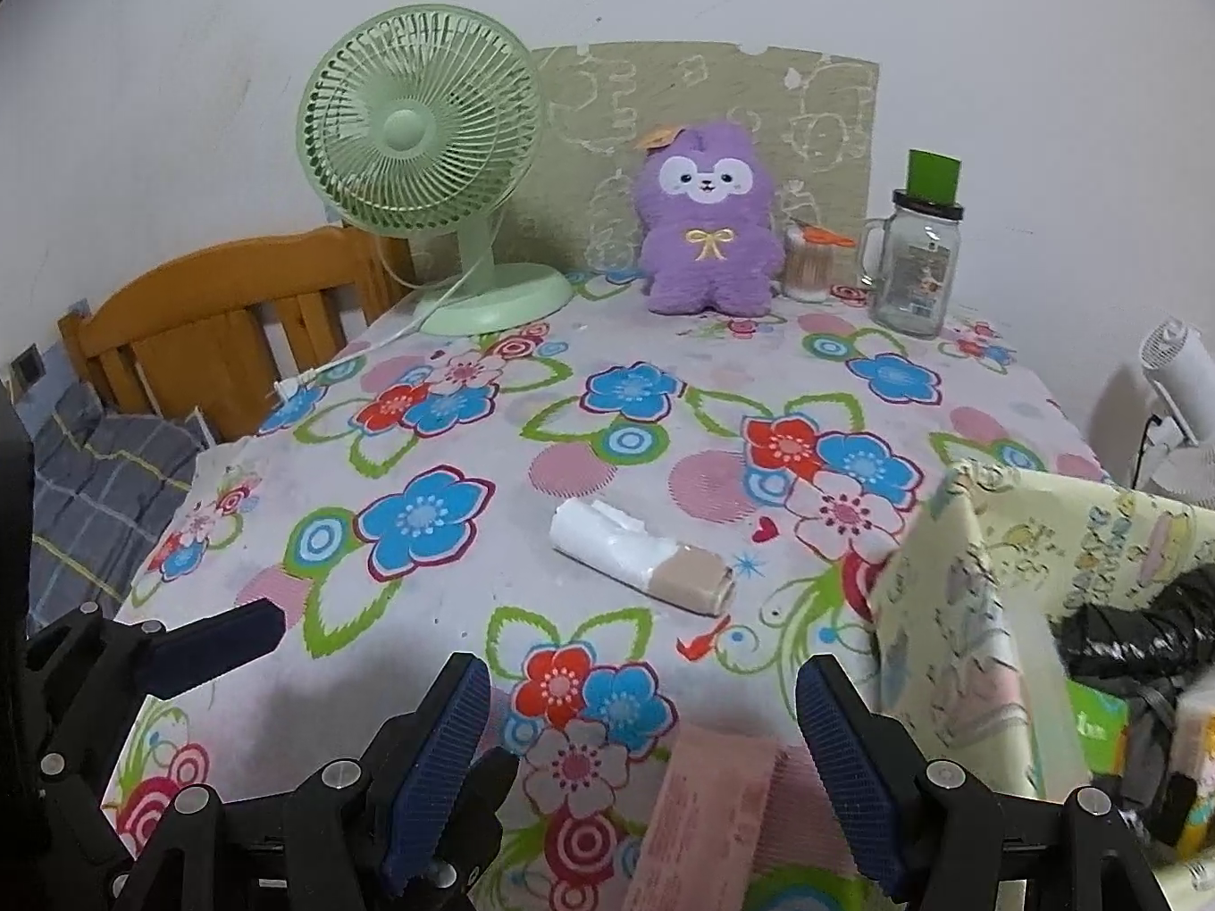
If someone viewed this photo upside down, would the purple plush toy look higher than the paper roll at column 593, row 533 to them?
No.
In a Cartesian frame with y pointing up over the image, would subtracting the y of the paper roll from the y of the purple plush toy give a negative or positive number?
Positive.
